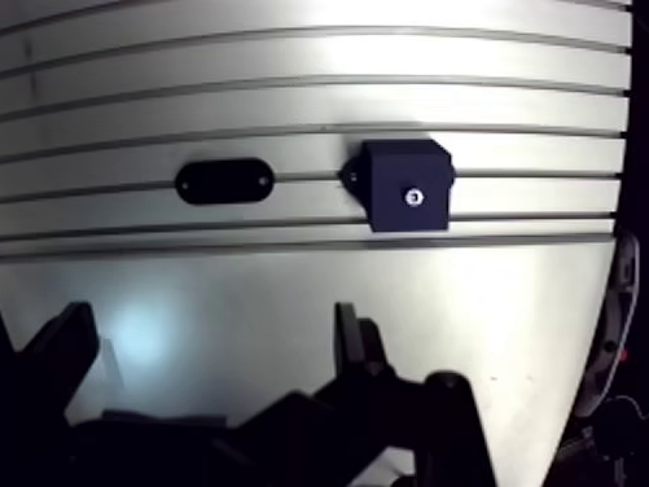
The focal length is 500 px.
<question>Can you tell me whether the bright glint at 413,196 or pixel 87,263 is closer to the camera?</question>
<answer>bright glint at 413,196</answer>
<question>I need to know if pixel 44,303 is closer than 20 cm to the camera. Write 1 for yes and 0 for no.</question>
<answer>0</answer>
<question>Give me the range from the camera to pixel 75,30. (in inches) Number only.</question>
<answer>17.4</answer>
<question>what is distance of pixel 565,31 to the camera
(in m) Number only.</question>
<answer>0.455</answer>
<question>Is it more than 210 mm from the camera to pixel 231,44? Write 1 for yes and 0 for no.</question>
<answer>1</answer>
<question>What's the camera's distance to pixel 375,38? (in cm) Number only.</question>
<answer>46.0</answer>
